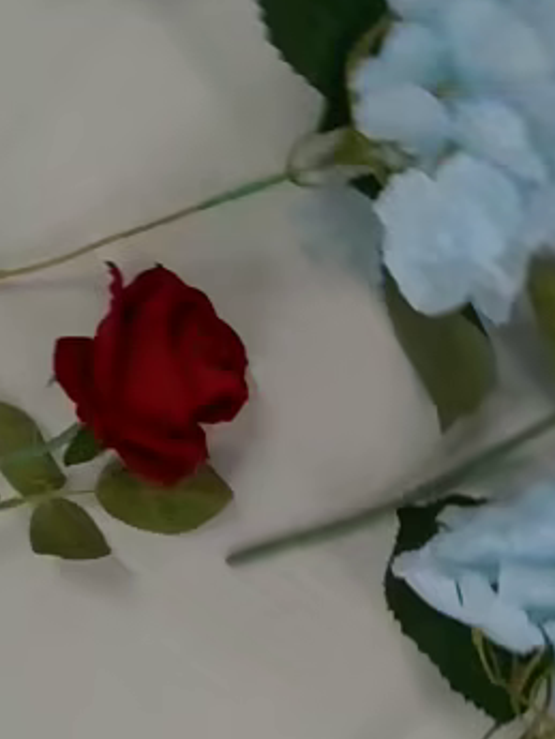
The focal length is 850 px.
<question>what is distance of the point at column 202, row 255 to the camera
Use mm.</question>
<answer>390</answer>
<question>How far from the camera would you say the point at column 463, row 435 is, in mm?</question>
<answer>359</answer>
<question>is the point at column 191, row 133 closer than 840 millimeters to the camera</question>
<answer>Yep.</answer>
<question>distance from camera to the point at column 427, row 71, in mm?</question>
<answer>248</answer>
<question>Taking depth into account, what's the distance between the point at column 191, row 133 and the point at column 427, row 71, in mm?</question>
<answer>164</answer>
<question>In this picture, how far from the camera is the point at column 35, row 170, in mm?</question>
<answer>412</answer>
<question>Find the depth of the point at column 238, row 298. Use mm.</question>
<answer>385</answer>
